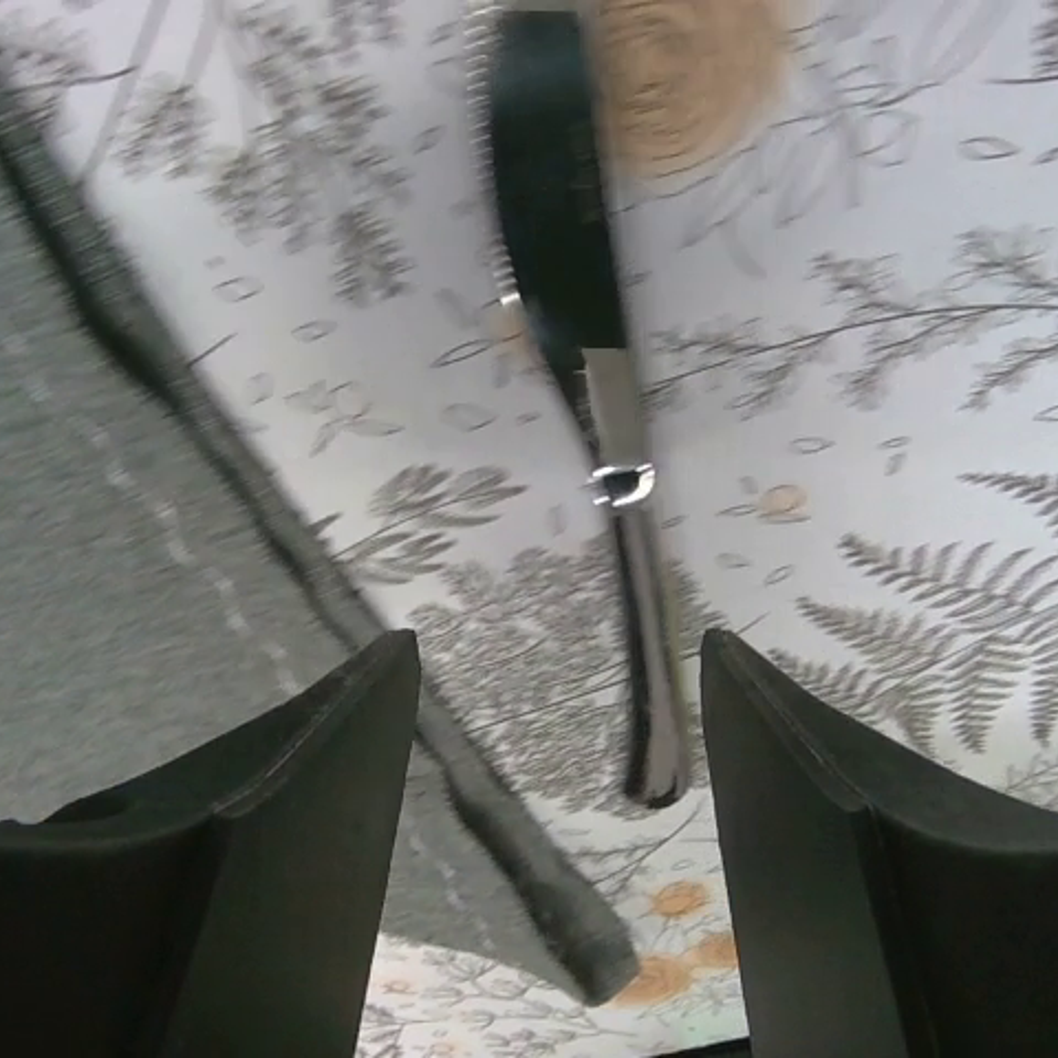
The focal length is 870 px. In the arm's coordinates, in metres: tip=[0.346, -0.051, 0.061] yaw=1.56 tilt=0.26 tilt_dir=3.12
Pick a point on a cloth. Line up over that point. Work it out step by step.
Cloth: at (95, 589)
Where the gripper would land: (559, 496)
Error right in the image: about -0.109 m
Error up in the image: about -0.024 m
Image right, in the arm's axes = (cos(yaw), sin(yaw)) = (cos(1.56), sin(1.56)) = (0.011, 1.000)
Image up, in the arm's axes = (-sin(yaw), cos(yaw)) = (-1.000, 0.011)
Move = error right * image right + error up * image up = -0.109 * (0.011, 1.000) + (-0.024) * (-1.000, 0.011) = (0.023, -0.109) m
Target = tip + move = (0.346, -0.051) + (0.023, -0.109) = (0.369, -0.160) m
Length of the move = sqrt(0.023^2 + (-0.109)^2) = 0.111 m
Lined up before the move (within 0.02 m)? 0.111 >= 0.02, so no
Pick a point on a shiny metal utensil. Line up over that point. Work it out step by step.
Shiny metal utensil: at (532, 82)
Where the gripper would land: (559, 496)
Error right in the image: about -0.004 m
Error up in the image: about 0.082 m
Image right, in the arm's axes = (cos(yaw), sin(yaw)) = (cos(1.56), sin(1.56)) = (0.011, 1.000)
Image up, in the arm's axes = (-sin(yaw), cos(yaw)) = (-1.000, 0.011)
Move = error right * image right + error up * image up = -0.004 * (0.011, 1.000) + 0.082 * (-1.000, 0.011) = (-0.082, -0.003) m
Target = tip + move = (0.346, -0.051) + (-0.082, -0.003) = (0.264, -0.054) m
Length of the move = sqrt((-0.082)^2 + (-0.003)^2) = 0.082 m
Lined up before the move (within 0.02 m)? 0.082 >= 0.02, so no
